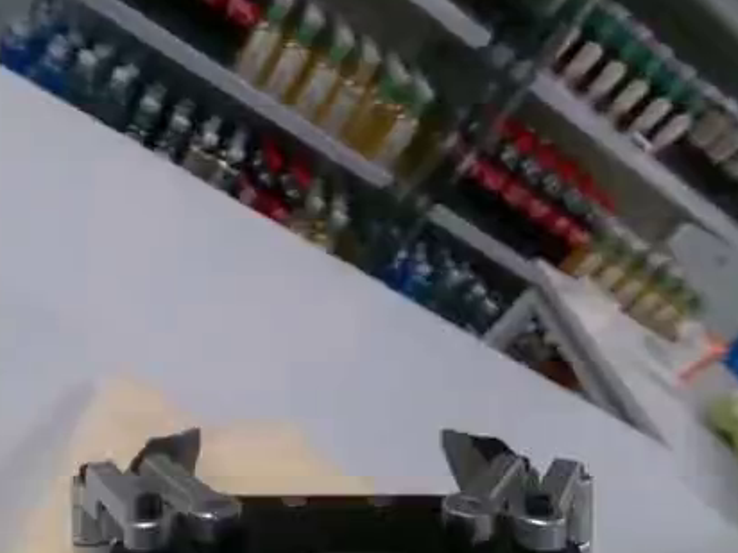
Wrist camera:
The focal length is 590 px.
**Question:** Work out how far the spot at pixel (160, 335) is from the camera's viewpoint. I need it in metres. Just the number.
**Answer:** 0.362

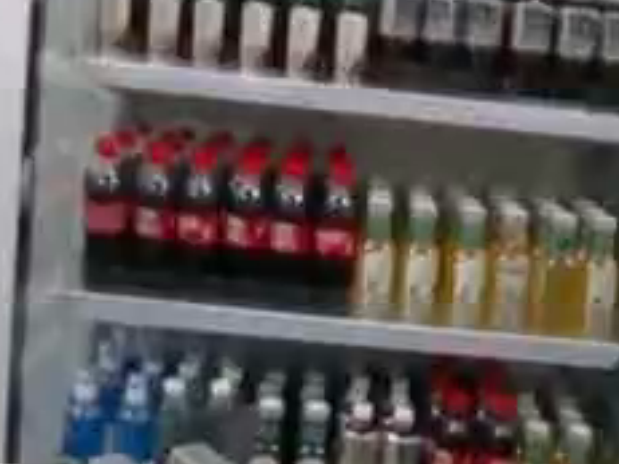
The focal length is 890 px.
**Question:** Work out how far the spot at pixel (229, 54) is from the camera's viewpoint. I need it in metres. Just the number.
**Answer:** 1.417

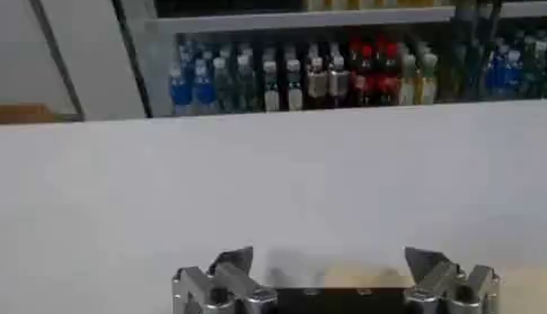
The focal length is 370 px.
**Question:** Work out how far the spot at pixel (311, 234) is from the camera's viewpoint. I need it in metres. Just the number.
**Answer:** 0.258

